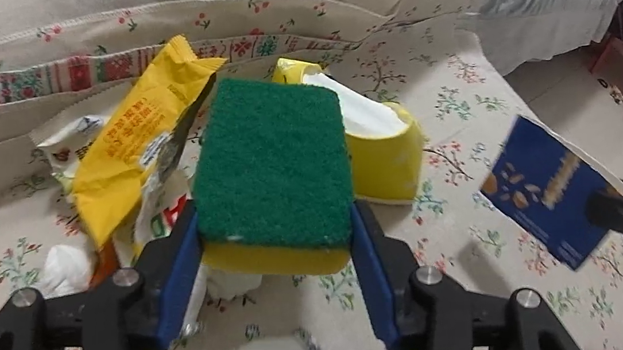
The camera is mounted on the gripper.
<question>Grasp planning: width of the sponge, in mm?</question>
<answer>About 57mm.</answer>
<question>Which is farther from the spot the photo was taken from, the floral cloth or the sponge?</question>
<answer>The floral cloth is the more distant one.</answer>
